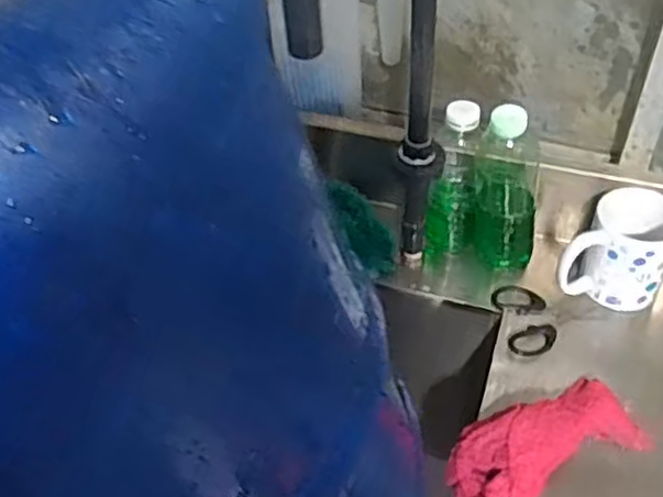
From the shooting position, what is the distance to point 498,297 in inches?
29.13

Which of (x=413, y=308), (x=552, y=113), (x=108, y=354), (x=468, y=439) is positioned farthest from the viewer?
(x=552, y=113)

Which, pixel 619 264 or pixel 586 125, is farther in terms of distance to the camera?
pixel 586 125

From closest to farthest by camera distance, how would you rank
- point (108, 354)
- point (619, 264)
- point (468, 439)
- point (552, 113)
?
1. point (108, 354)
2. point (468, 439)
3. point (619, 264)
4. point (552, 113)

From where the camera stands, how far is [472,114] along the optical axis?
68.1 centimetres

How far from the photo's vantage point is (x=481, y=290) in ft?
2.55

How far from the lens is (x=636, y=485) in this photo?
0.61 meters

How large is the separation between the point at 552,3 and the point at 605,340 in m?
0.35

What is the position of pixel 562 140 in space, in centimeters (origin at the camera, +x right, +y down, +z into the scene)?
(28.1, -13.2, 86.9)

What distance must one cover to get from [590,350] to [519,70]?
0.32 metres

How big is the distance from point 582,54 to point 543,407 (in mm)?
394

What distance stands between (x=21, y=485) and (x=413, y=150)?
444 mm

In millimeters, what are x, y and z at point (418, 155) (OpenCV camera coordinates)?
(82, -87, 670)

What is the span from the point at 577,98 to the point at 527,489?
17.89 inches

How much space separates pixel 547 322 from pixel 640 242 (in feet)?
0.39

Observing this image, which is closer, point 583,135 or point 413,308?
point 413,308

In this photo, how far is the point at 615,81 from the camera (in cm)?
78.1

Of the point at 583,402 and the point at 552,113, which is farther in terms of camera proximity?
the point at 552,113

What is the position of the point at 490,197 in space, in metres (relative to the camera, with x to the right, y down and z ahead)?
(0.159, -0.051, 0.713)

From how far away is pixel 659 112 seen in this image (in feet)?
2.41

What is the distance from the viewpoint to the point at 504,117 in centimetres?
61.8

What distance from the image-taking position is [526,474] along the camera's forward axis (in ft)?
1.91

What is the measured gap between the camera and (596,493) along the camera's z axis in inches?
23.96
